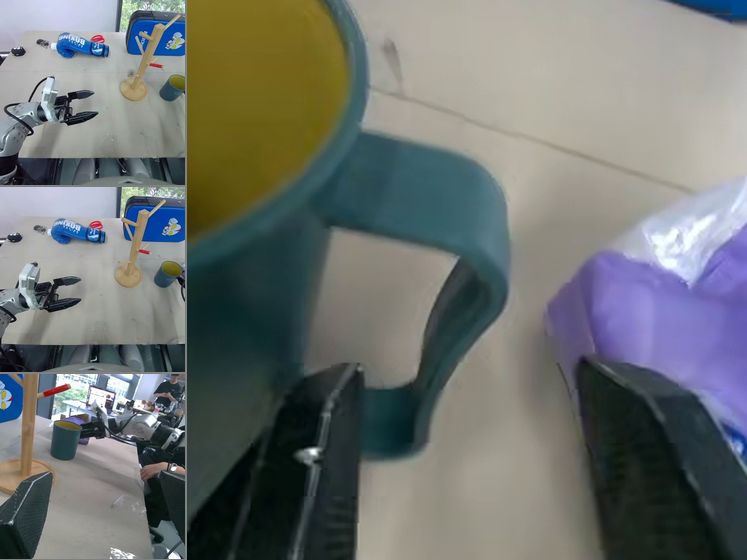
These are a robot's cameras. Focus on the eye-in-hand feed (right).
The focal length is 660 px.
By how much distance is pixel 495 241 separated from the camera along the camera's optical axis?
85mm

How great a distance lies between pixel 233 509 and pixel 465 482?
0.080m

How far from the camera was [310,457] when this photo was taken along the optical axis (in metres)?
0.067

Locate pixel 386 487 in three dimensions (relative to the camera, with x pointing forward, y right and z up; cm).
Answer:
(12.8, -1.6, -4.1)

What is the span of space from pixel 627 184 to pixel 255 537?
0.596 ft

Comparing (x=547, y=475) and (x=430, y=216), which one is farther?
(x=547, y=475)

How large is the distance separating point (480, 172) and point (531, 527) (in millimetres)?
79

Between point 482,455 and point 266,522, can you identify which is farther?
point 482,455

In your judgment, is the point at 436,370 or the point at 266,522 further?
the point at 436,370

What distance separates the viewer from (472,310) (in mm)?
101

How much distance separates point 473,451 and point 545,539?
0.022 meters

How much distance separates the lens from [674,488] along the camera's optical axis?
6.8 cm

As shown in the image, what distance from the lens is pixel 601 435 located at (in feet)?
0.289

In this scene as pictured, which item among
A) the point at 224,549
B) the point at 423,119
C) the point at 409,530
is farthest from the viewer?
the point at 423,119

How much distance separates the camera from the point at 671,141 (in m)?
0.240

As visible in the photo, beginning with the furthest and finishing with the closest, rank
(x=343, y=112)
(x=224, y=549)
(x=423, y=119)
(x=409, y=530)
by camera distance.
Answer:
1. (x=423, y=119)
2. (x=409, y=530)
3. (x=343, y=112)
4. (x=224, y=549)

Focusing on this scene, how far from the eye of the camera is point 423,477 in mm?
132

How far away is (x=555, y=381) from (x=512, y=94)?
4.41 inches

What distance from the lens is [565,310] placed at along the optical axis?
15.5 centimetres

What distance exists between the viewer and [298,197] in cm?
7.2

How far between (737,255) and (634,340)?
4.2 centimetres

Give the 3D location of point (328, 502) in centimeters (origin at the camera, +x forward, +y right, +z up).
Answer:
(6.8, -1.5, -2.4)

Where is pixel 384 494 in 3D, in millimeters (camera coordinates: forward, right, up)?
(127, -16, -42)
